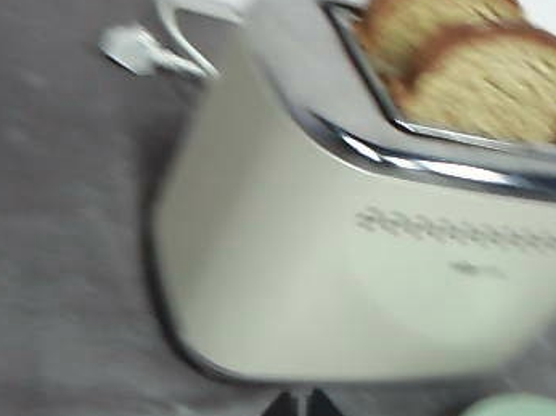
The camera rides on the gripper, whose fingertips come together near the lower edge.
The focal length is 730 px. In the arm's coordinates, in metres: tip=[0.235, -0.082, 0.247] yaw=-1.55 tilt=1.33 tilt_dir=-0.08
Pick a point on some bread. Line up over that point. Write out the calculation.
Bread: at (487, 82)
Spot straight below the gripper: below the picture
Error right in the picture: about 0.101 m
Error up in the picture: about 0.249 m
Picture right, in the arm's axes = (cos(yaw), sin(yaw)) = (cos(-1.55), sin(-1.55)) = (0.021, -1.000)
Picture up, in the arm's axes = (-sin(yaw), cos(yaw)) = (1.000, 0.021)
Move = error right * picture right + error up * picture up = 0.101 * (0.021, -1.000) + 0.249 * (1.000, 0.021) = (0.251, -0.096) m
Target = tip + move = (0.235, -0.082) + (0.251, -0.096) = (0.486, -0.178) m
Distance to move = sqrt(0.251^2 + (-0.096)^2) = 0.269 m
Lined up already (within 0.02 m)? 0.269 >= 0.02, so no
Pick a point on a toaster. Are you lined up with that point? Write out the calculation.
Toaster: at (388, 252)
Spot straight below the gripper: below the picture
Error right in the picture: about 0.077 m
Error up in the picture: about 0.191 m
Picture right, in the arm's axes = (cos(yaw), sin(yaw)) = (cos(-1.55), sin(-1.55)) = (0.021, -1.000)
Picture up, in the arm's axes = (-sin(yaw), cos(yaw)) = (1.000, 0.021)
Move = error right * picture right + error up * picture up = 0.077 * (0.021, -1.000) + 0.191 * (1.000, 0.021) = (0.193, -0.073) m
Target = tip + move = (0.235, -0.082) + (0.193, -0.073) = (0.428, -0.155) m
Distance to move = sqrt(0.193^2 + (-0.073)^2) = 0.206 m
Lined up (within 0.02 m)? 0.206 >= 0.02, so no
